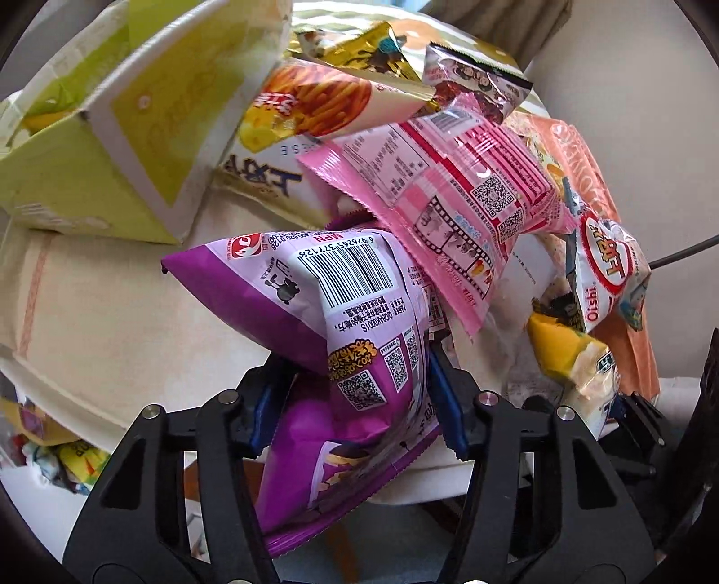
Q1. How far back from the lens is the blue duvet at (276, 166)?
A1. Not in view

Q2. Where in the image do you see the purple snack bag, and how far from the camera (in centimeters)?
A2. (341, 341), 7.7 centimetres

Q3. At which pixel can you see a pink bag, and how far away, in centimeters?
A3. (450, 180), 13.2 centimetres

